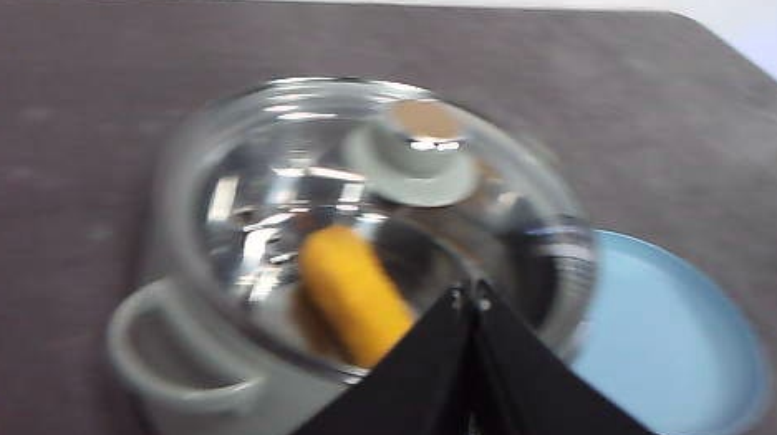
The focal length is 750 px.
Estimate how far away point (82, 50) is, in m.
0.671
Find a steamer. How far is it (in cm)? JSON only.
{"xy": [259, 202], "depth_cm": 45.6}
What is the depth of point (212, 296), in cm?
32.0
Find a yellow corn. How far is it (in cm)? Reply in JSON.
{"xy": [353, 291], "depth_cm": 44.5}
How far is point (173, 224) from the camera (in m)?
0.342
